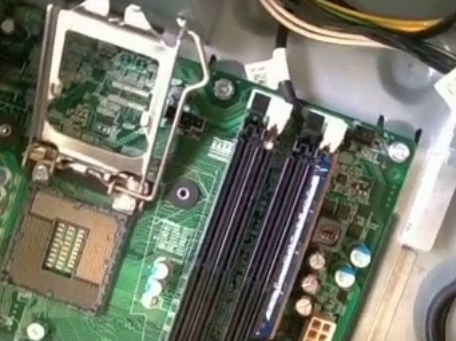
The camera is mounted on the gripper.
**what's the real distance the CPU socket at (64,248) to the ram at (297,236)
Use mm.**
About 93 millimeters.

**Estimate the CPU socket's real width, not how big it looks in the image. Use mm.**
About 42 millimeters.

